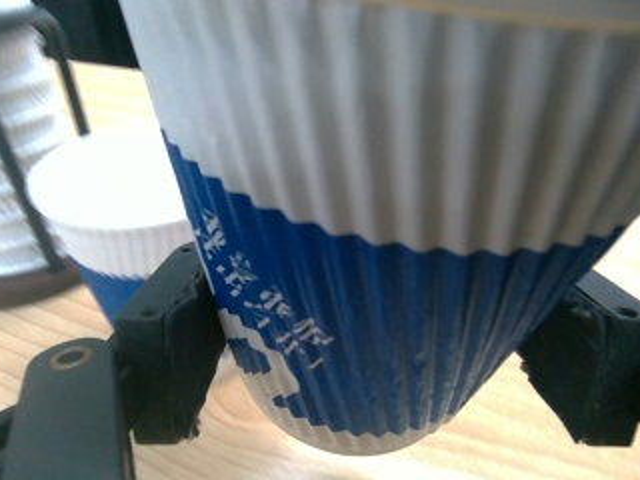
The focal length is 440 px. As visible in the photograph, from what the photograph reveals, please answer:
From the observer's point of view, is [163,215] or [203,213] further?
[163,215]

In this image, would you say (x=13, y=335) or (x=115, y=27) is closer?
(x=13, y=335)

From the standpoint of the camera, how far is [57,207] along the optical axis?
0.136m

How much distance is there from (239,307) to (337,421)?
28 millimetres

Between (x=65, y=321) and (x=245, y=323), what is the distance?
0.191m

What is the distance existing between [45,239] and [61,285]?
0.027 metres

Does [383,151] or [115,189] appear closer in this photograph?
[383,151]

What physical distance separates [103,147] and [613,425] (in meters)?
0.180

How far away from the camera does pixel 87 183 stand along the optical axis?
15.8cm

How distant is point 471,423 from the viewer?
173mm

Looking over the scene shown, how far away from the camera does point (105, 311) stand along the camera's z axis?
15.8cm

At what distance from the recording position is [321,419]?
76 millimetres

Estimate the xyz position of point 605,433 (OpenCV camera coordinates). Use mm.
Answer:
(48, 32, 71)

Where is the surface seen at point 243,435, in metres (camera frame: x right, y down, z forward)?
(-0.030, 0.076, 0.169)

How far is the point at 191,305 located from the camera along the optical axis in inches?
2.87

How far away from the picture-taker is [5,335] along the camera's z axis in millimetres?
211

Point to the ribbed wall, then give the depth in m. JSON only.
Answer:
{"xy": [405, 249], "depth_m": 0.048}

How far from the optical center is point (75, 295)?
0.765 feet
